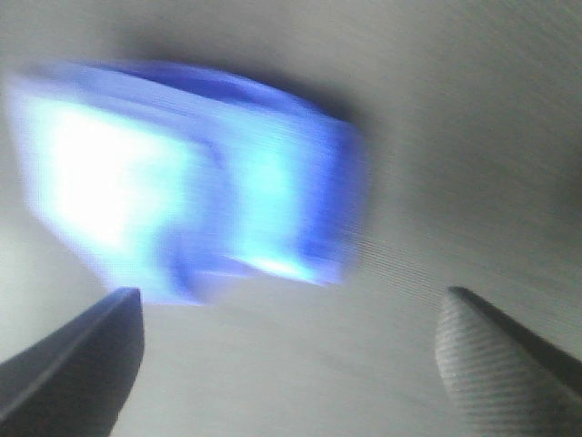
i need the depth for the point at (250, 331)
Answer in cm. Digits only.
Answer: 27.9
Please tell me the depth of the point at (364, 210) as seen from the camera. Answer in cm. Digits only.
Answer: 21.7
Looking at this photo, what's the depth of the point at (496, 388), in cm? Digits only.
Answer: 9.3
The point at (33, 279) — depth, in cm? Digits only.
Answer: 45.5
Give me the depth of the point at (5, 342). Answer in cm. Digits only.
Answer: 51.9
